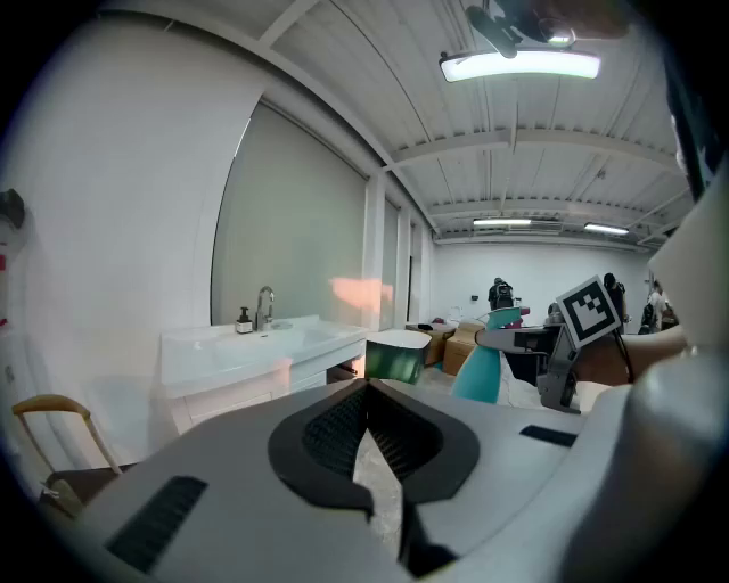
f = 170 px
Under 22 feet from the camera, point [498, 252]? True or false?
Answer: True.
Distance, point [406, 228] to point [489, 231]? Round it. Reply in plain English.
Answer: My estimate is 9 feet.
Based on this photo, what's the distance between point [457, 360] and point [267, 226]? Round it. Reply in plain English.
Answer: Looks like 8 feet.
If I'm looking through this camera, how far away is point [267, 226]? Round it. Reply in plain English.
Answer: That's 4 feet.
How far apart, point to point, are point [292, 183] and point [498, 252]? Round it. Reply in plain English.
Answer: ~16 feet
For this image, is point [457, 360] less than 20 feet away from the camera? True or false?
Answer: True.
Give me the depth of point [406, 228]. Round it. Reply in plain English.
Answer: I'd say 10 feet.
So is point [489, 231] further from the camera than 6 feet, would you say? True or false?
Answer: True.
